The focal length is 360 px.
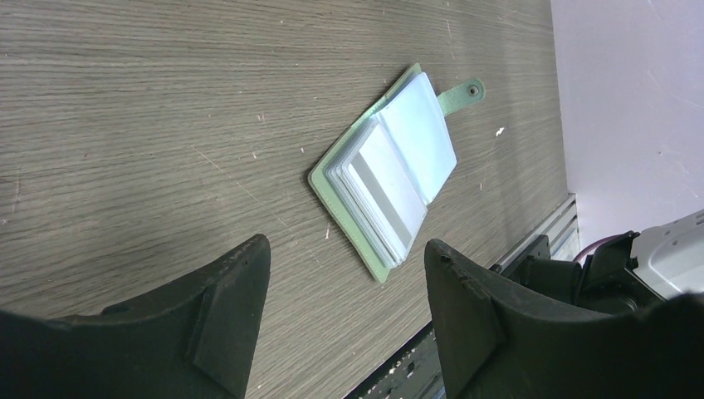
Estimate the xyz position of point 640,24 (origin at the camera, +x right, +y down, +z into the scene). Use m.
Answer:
(0.450, -0.276, 0.553)

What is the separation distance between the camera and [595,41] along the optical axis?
0.59 metres

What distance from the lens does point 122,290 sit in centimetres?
15.5

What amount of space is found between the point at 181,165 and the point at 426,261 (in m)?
0.12

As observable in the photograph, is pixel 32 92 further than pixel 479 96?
No

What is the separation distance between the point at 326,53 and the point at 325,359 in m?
0.20

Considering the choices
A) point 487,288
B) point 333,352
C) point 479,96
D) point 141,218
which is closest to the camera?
point 487,288

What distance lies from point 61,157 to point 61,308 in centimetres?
6.0

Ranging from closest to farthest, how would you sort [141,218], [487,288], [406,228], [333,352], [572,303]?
1. [487,288]
2. [141,218]
3. [333,352]
4. [406,228]
5. [572,303]

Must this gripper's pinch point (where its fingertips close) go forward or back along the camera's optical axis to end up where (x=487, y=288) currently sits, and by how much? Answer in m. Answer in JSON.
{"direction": "back", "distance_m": 0.060}

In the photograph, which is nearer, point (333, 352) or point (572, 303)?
point (333, 352)

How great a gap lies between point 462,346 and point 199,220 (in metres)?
0.14

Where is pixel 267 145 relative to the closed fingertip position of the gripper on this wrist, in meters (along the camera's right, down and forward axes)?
(-0.046, -0.050, 0.059)

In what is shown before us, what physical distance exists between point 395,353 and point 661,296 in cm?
27.1

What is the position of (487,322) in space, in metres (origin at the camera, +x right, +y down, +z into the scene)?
(0.030, 0.027, 0.080)

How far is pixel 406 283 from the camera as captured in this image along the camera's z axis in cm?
30.2

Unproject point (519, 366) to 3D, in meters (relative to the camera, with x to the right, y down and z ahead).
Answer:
(0.031, 0.030, 0.065)

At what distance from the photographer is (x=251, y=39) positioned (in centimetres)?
20.2

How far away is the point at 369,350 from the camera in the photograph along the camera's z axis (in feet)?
0.88

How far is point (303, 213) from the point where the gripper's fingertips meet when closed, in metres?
0.08

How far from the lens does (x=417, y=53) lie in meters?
0.32

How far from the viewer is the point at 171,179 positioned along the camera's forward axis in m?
0.17

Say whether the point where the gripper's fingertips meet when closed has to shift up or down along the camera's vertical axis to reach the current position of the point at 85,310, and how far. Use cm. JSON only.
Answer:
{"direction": "down", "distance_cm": 2.7}

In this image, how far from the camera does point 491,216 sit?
1.385 feet

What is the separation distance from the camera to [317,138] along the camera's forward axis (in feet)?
0.78

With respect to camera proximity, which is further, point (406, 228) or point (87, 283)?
point (406, 228)

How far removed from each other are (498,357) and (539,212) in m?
0.54
